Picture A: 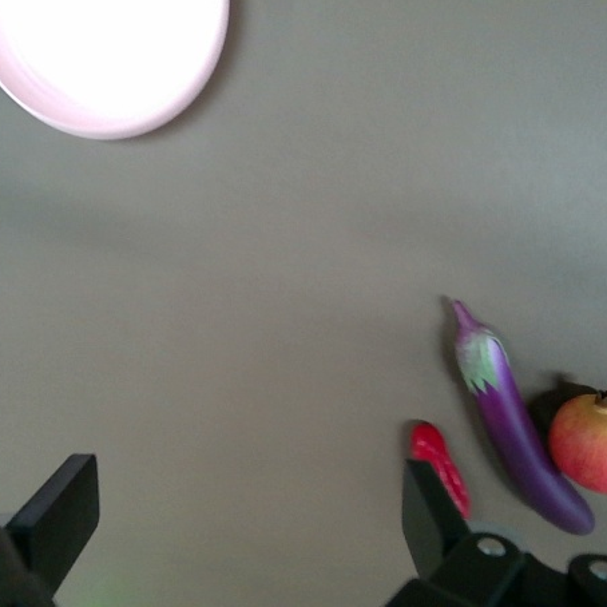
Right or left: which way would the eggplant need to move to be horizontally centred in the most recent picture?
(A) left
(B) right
(A) left
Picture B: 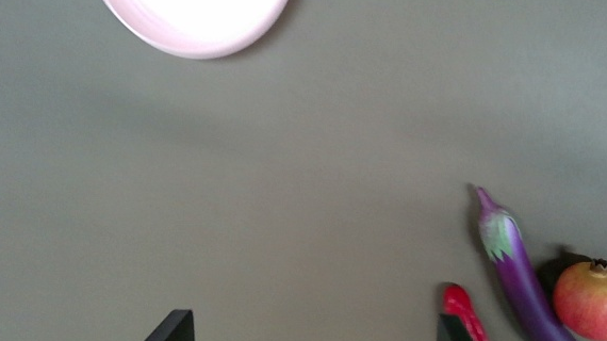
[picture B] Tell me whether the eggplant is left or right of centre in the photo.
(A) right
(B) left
(A) right
